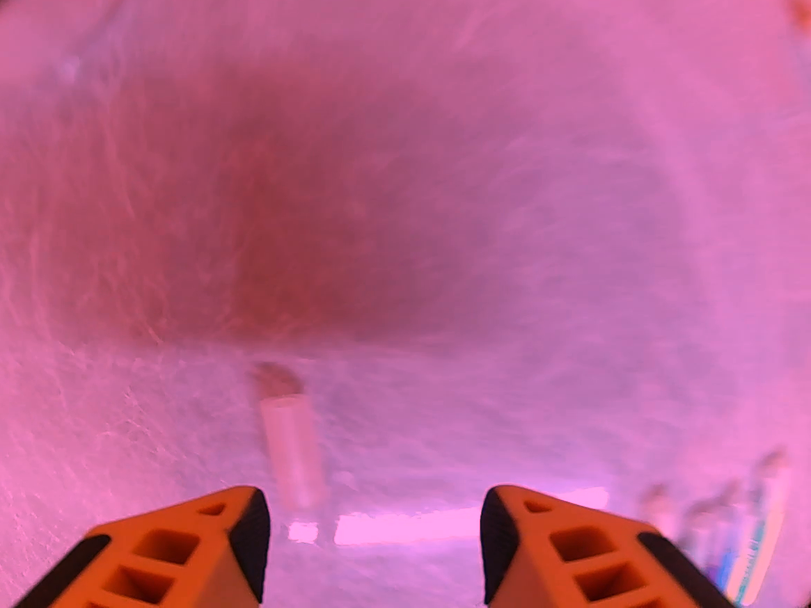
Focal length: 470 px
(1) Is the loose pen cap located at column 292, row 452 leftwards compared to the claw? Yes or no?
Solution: Yes.
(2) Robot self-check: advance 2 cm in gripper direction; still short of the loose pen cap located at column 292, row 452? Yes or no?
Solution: Yes.
